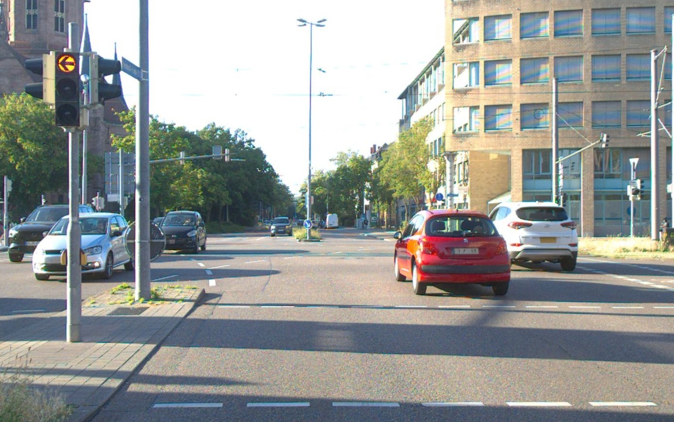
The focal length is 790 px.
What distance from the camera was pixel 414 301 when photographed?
42.8 ft

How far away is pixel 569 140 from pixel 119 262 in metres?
51.0

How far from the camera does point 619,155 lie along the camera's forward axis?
6356 cm

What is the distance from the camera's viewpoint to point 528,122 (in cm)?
6443

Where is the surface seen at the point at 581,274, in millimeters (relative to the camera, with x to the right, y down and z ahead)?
(5698, 1397, 18444)

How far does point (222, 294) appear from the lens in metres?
14.3

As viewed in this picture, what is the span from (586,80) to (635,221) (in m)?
11.4

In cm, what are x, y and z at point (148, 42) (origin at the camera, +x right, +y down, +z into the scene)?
(-312, -266, 1299)

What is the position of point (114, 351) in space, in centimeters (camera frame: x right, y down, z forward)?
(-242, 145, 855)

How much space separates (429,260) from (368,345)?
4.41 meters

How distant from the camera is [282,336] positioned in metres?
9.54

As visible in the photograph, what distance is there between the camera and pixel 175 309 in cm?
1195

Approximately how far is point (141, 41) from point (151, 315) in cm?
440

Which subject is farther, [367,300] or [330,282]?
[330,282]

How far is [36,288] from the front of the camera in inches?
633

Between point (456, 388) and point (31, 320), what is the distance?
22.6 feet

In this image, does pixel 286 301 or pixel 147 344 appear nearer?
pixel 147 344

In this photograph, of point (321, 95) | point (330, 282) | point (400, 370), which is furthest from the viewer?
point (321, 95)

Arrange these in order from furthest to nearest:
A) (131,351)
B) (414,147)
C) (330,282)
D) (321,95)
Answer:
1. (414,147)
2. (321,95)
3. (330,282)
4. (131,351)

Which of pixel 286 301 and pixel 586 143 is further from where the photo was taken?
pixel 586 143

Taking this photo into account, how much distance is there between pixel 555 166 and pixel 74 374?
5572 cm

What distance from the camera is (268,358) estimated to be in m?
8.20

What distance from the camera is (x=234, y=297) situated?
544 inches
